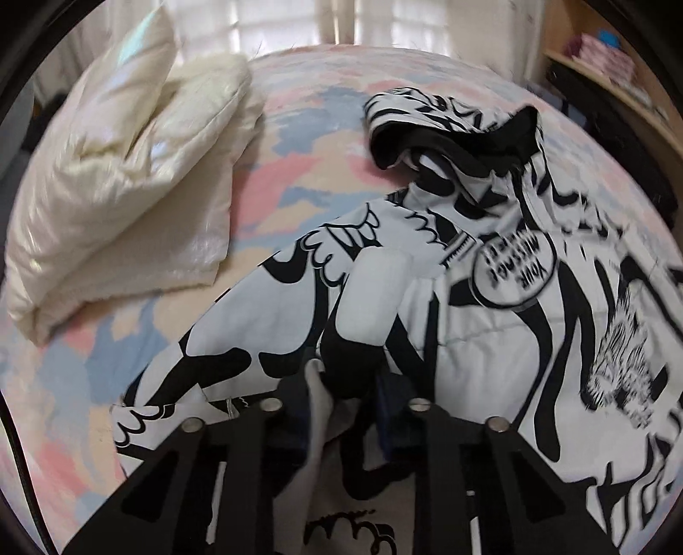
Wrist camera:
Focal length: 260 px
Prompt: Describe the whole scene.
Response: A white garment with bold black graphics is spread over a bed-like surface with a pink, blue and cream pattern, and a black gripper reaches in from the bottom. A shiny cream padded item lies folded on the left. Pale curtains hang at the back, and a wooden shelf holding a few things is on the right.

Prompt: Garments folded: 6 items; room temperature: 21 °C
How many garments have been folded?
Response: 6 items have been folded.

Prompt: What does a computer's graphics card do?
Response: It processes and produces the images shown on the screen.

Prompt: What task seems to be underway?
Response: The gripper seems to be handling or folding a piece of clothing.

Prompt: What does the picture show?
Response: A black gripper is over a black-and-white patterned garment laid on a pastel patterned surface, with a folded cream padded item beside it.

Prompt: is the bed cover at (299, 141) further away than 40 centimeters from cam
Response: no

